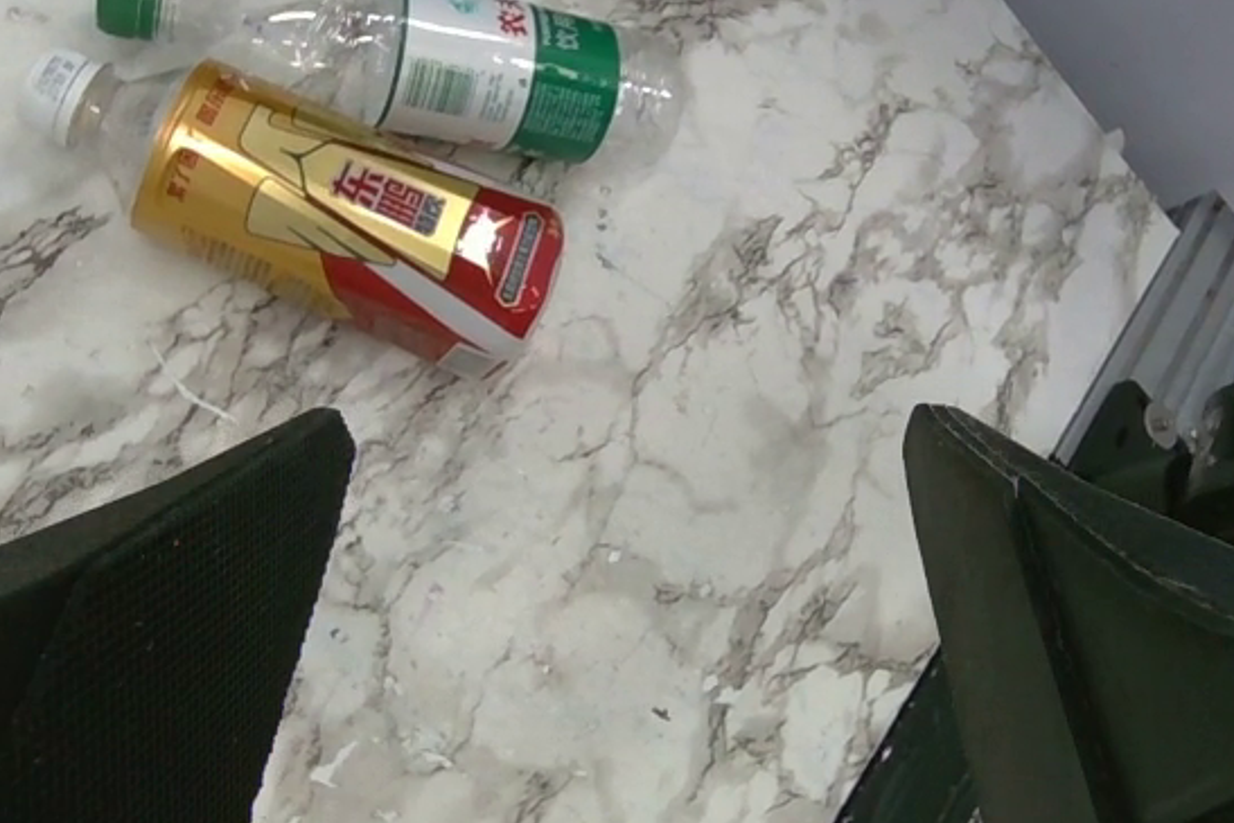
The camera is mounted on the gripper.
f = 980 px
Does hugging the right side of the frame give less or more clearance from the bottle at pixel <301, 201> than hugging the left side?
More
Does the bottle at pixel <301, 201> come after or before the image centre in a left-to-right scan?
Before
